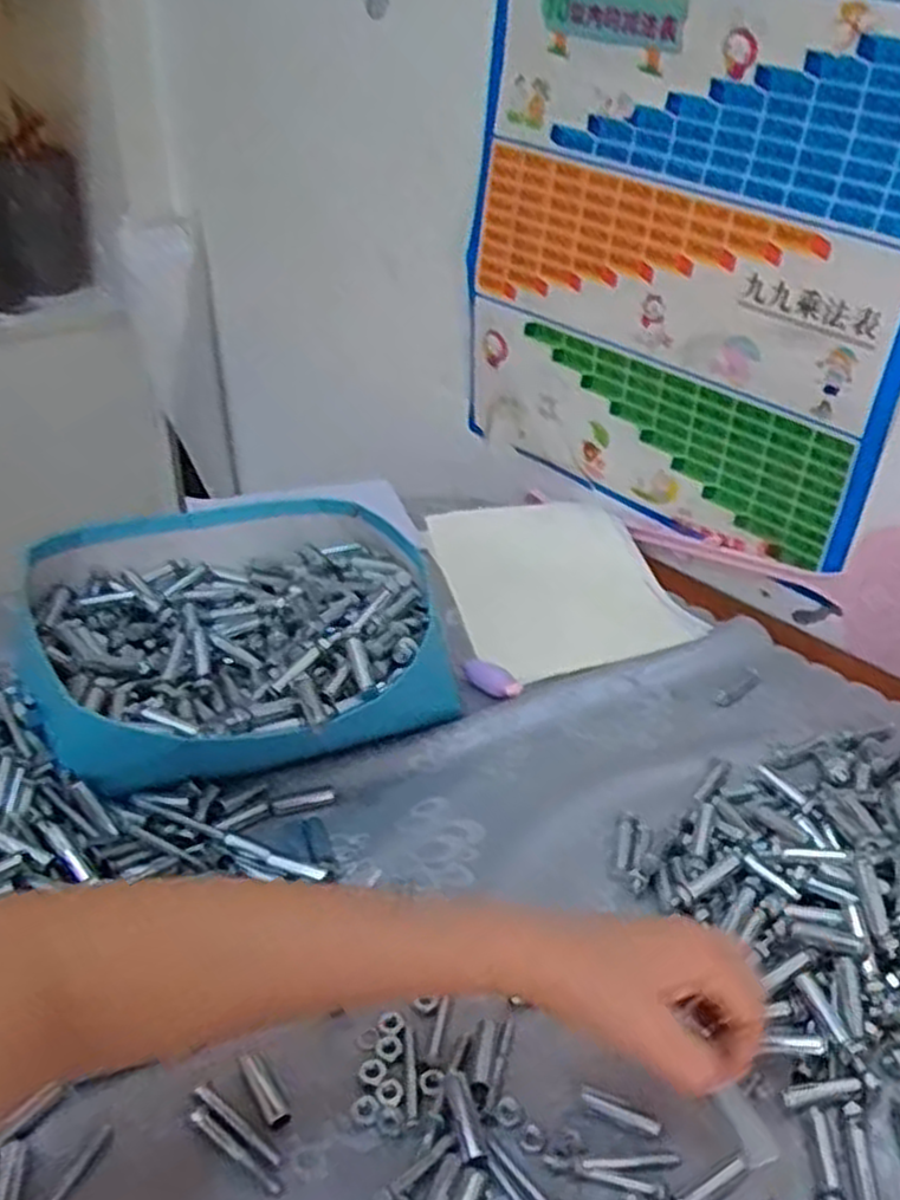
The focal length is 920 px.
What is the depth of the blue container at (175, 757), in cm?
67.3
